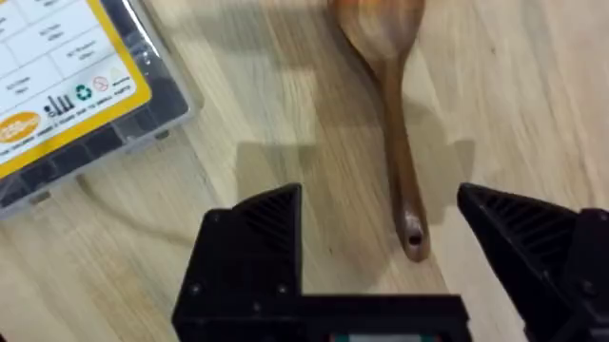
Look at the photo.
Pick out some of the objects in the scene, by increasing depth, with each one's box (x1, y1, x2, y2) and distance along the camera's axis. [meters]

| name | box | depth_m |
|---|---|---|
| clear plastic storage box | [0, 0, 201, 218] | 0.209 |
| wooden spoon | [329, 0, 430, 262] | 0.234 |

